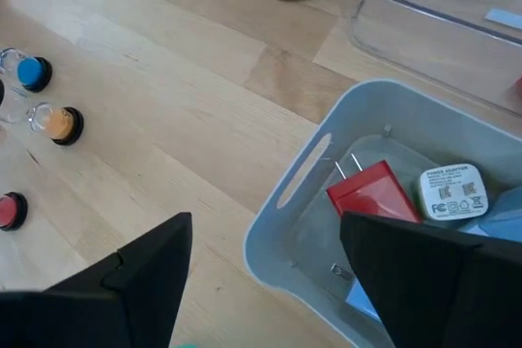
The sideways direction that takes the gripper away from the red plug is left.
Direction to move the gripper sideways, away from the white adapter: left.
